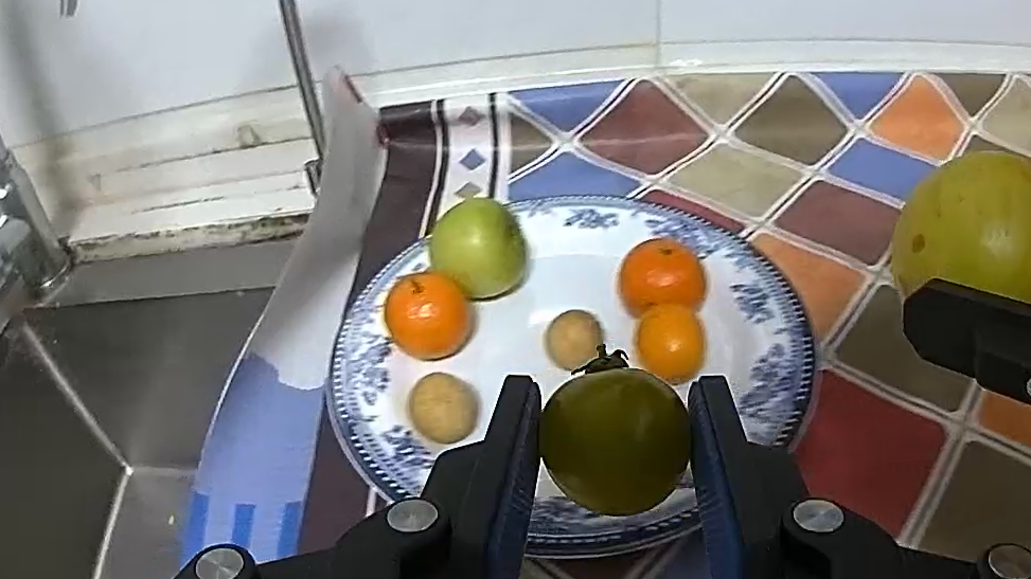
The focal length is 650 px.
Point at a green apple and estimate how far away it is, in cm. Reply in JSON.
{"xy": [476, 242], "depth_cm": 29.9}
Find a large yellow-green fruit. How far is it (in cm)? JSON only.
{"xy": [989, 223], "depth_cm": 12.8}
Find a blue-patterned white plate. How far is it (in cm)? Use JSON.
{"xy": [759, 333], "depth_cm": 29.3}
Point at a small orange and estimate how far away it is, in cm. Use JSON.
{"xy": [429, 320], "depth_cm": 27.5}
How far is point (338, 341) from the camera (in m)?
0.283
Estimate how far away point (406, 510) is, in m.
0.078
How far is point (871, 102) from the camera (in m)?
0.458
